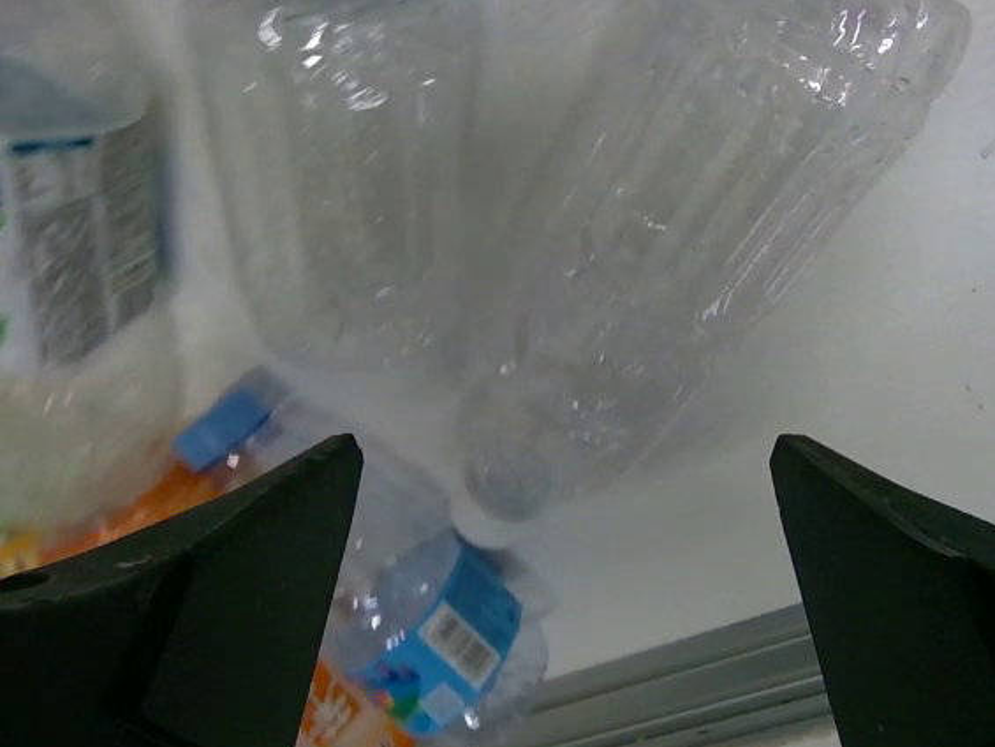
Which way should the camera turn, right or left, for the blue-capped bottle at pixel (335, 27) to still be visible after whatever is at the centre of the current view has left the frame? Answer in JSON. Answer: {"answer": "left"}
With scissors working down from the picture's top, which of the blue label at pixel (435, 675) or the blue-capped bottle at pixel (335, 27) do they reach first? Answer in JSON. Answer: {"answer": "the blue-capped bottle"}
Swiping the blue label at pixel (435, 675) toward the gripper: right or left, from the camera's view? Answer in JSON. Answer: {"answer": "right"}
